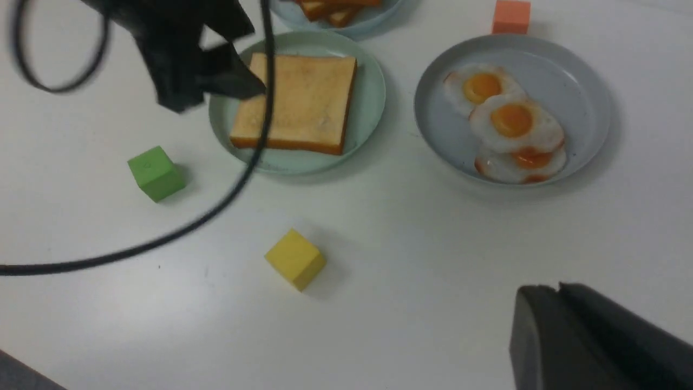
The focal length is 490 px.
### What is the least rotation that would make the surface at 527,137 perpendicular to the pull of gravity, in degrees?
16 degrees

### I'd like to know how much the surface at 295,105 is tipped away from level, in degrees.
2 degrees

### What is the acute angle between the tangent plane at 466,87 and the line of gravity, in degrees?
82 degrees

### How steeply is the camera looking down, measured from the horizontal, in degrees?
61 degrees

